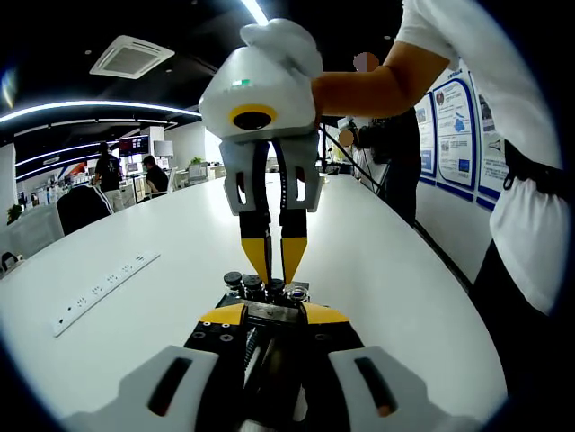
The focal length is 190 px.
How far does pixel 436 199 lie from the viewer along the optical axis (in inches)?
67.29

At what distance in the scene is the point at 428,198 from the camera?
6.210ft

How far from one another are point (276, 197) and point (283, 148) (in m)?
0.625

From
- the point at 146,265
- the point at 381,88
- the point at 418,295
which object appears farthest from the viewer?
the point at 146,265

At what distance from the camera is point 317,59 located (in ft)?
0.271

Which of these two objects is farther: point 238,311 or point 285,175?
point 285,175

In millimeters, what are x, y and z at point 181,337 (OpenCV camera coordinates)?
(-108, 131, 160)

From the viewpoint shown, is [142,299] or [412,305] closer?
[412,305]

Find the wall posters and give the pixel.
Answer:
[455, 112]

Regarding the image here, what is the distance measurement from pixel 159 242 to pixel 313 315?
1.388 ft

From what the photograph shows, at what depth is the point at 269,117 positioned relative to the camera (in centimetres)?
9.9

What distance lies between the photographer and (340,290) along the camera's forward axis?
9.37 inches

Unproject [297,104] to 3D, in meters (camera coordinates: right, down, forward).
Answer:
(0.011, -0.065, 0.095)

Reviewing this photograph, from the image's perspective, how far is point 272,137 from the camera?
0.138 metres

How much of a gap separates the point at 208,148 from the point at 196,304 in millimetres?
6183

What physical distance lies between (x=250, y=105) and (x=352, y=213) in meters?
0.531

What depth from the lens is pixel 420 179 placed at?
6.747 ft

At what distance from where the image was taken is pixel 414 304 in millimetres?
186
